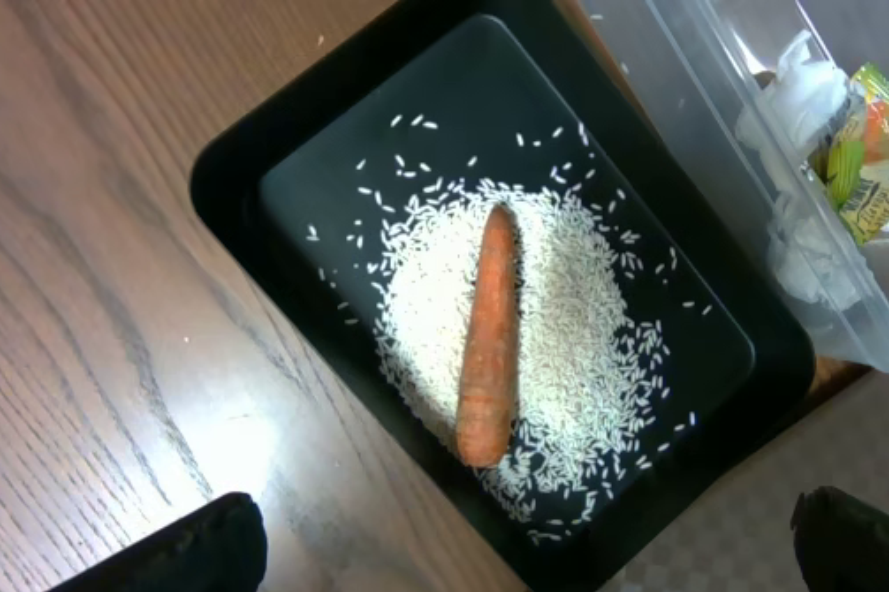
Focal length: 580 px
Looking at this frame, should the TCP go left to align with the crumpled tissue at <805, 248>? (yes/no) No
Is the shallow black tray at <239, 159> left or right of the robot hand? For the shallow black tray at <239, 159>, it's left.
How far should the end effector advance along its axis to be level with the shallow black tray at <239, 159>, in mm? It's 197 mm.
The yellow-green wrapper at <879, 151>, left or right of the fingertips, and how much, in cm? 17.6 cm right to line up with the yellow-green wrapper at <879, 151>.
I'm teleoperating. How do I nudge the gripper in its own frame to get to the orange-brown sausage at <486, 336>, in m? Using the gripper's own axes, the move from the fingertips to the orange-brown sausage at <486, 336> is 0.018 m left, 0.060 m down and 0.179 m forward.
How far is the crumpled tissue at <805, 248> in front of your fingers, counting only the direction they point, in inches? Around 7.1 in forward.
